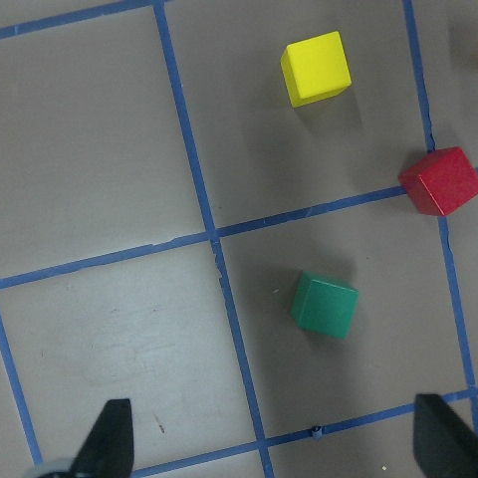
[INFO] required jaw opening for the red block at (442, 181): 6 cm
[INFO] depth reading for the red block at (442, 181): 43 cm
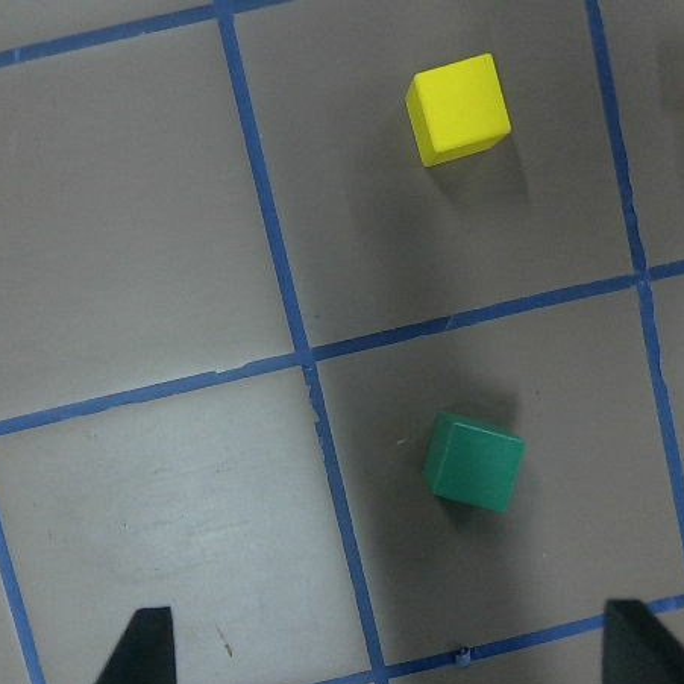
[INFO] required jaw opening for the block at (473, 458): 6 cm
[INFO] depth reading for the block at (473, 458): 45 cm
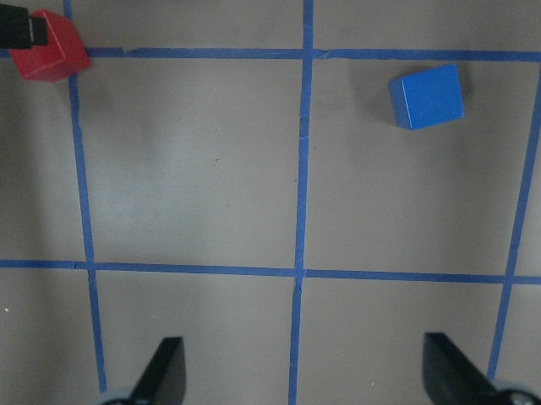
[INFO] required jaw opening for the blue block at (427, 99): 6 cm
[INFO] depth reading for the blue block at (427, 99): 35 cm
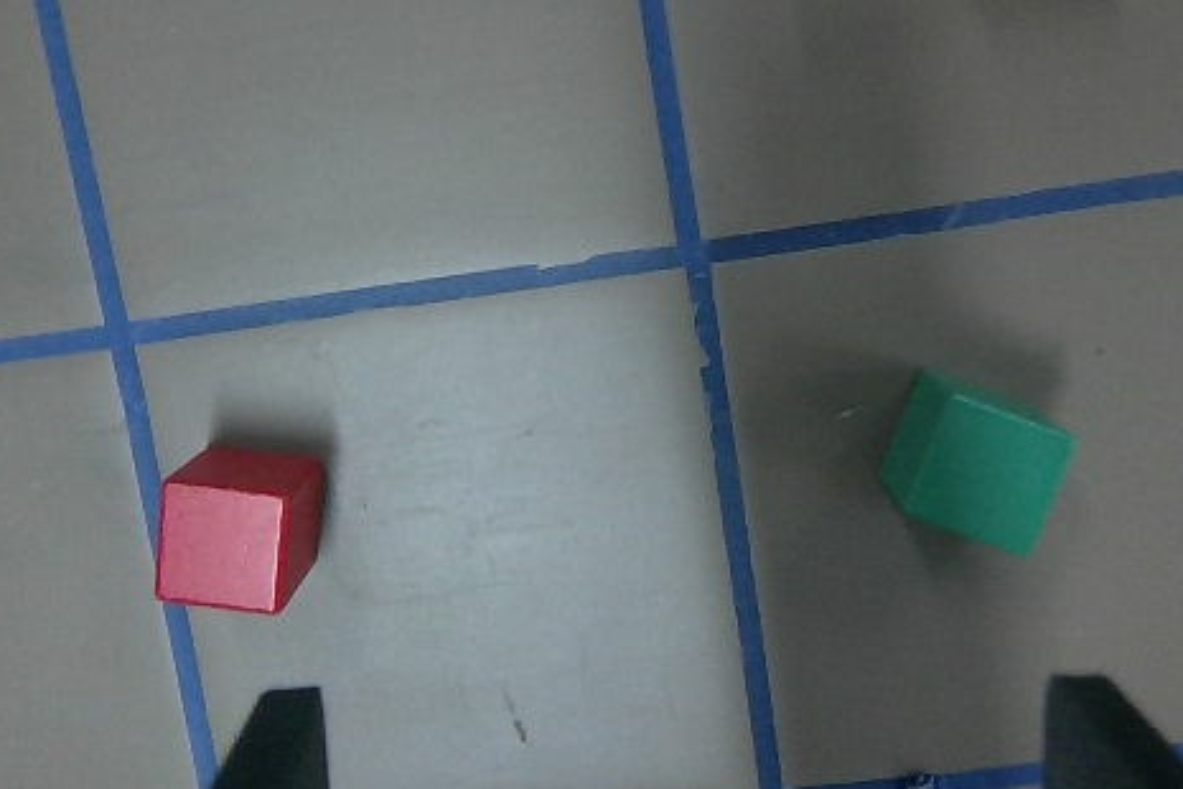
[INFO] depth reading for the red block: 44 cm
